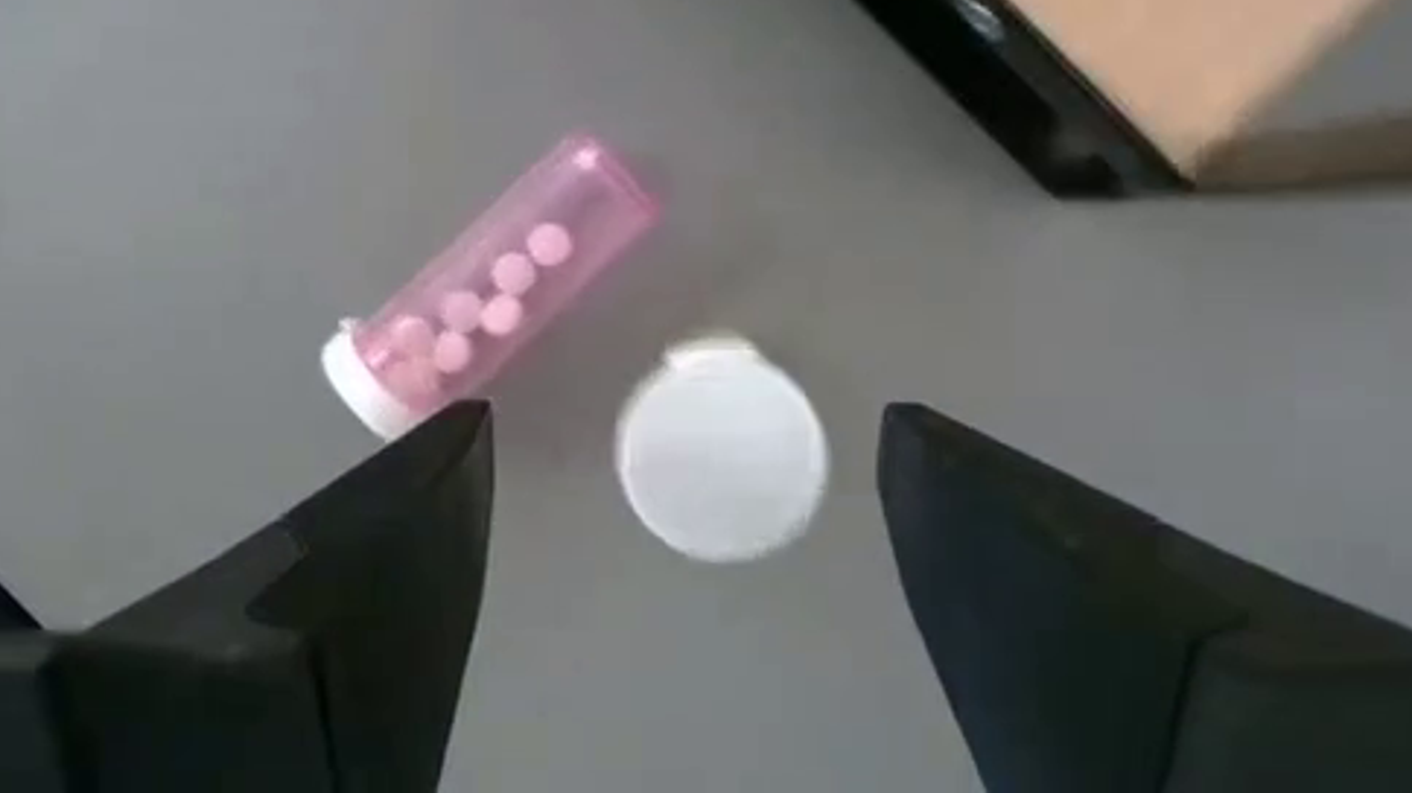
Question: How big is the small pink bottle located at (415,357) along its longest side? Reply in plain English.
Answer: The longest measurement of the small pink bottle located at (415,357) is around 6.6 cm.

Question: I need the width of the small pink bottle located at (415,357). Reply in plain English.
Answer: Width-wise, the small pink bottle located at (415,357) comes in at 2.2 cm.

